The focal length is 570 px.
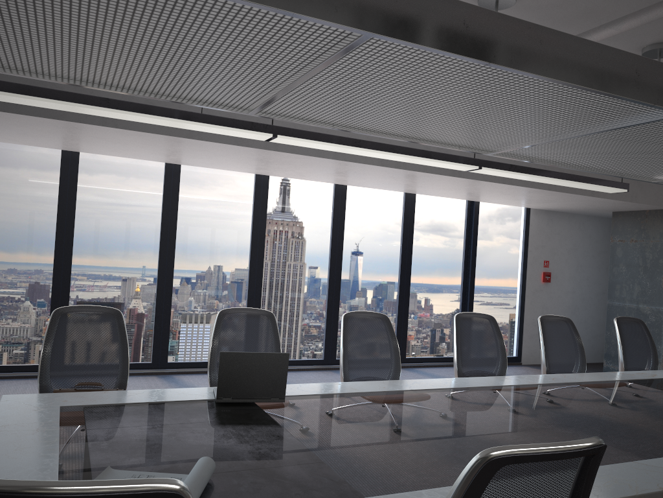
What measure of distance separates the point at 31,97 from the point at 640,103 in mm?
3535

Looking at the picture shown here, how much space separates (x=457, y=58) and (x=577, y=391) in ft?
9.13

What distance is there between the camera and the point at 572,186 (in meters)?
6.00

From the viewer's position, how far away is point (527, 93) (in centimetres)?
249

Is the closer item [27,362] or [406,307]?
[27,362]

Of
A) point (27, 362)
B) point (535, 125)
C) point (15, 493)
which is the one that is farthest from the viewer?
point (27, 362)

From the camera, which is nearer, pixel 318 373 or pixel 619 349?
pixel 619 349

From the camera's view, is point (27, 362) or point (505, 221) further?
point (505, 221)

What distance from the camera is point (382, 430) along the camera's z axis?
8.98 feet

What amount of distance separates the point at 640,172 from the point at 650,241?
484cm

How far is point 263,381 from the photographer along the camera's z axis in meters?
3.05

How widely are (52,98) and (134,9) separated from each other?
7.49ft

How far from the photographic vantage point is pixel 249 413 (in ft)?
9.44

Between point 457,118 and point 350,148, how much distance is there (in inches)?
71.1

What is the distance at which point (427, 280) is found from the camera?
867 cm

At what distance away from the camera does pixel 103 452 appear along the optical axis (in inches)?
87.0

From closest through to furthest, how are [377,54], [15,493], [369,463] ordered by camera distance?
[15,493] → [377,54] → [369,463]

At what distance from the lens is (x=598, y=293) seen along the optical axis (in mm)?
10091

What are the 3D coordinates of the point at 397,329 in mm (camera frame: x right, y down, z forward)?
(967, 1186, 8449)

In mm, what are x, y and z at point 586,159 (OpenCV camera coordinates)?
(1712, -598, 3857)

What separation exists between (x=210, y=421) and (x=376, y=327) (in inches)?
70.2

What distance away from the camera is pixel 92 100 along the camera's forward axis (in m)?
3.90

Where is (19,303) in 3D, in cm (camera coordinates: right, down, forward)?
(-347, 61, 638)
